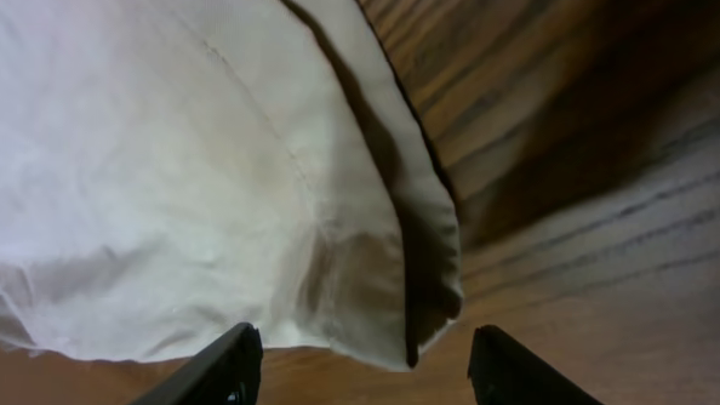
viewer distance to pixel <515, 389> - 70 mm
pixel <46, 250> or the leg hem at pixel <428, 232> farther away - pixel <46, 250>
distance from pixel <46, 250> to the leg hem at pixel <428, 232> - 209 mm
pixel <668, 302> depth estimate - 91 mm
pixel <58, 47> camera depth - 110 mm
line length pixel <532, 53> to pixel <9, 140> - 193 mm
